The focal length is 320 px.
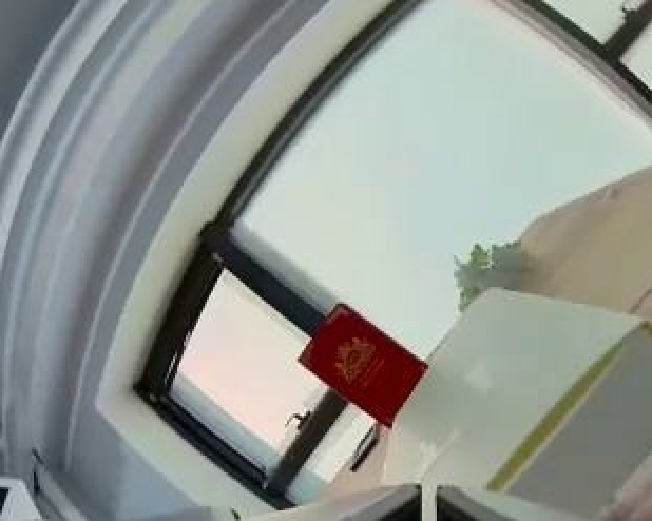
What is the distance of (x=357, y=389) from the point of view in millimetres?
667

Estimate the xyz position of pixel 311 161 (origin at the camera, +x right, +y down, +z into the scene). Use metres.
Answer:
(-0.072, -0.427, 1.415)

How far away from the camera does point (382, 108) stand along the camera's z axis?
4.371ft

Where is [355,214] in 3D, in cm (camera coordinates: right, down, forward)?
(11.7, -19.4, 134.0)

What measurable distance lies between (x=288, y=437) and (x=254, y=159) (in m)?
1.26

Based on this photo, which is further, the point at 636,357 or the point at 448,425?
the point at 448,425

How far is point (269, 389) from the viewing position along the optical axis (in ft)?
4.66

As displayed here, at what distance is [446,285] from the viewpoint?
1.21 meters

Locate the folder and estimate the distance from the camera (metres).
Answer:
(558, 382), 0.109 metres

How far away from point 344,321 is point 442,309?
26.38 inches

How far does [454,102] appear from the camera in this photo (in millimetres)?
1241

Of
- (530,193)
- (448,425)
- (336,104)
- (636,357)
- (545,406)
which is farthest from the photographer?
(336,104)

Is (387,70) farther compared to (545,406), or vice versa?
(387,70)

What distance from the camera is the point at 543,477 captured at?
92 mm

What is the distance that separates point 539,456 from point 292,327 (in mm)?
1332

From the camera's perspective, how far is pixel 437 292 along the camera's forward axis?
1.22 meters

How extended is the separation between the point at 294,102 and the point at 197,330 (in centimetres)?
110.4

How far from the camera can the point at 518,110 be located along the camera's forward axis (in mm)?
1156
